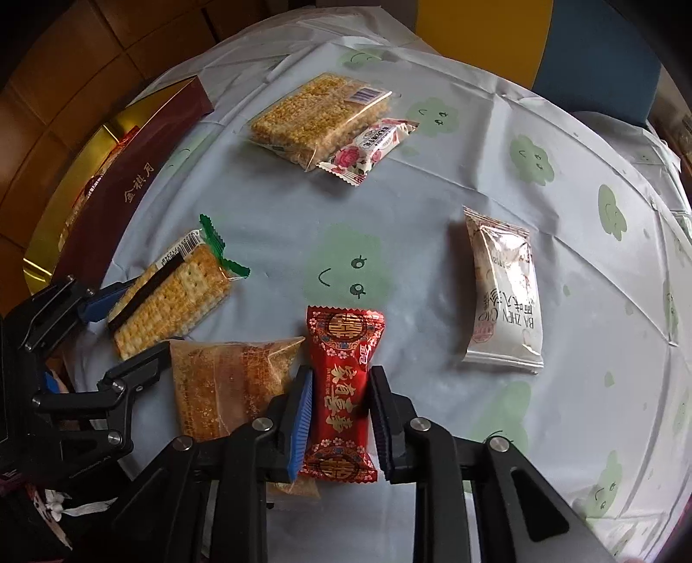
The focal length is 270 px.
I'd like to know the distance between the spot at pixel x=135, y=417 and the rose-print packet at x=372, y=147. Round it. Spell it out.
nine inches
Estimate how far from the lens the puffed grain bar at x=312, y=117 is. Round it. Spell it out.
six inches
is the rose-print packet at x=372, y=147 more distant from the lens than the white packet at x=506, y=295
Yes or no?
yes
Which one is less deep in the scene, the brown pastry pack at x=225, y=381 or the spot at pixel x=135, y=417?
the brown pastry pack at x=225, y=381
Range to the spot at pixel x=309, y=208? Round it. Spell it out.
six inches
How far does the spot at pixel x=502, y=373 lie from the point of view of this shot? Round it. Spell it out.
five inches
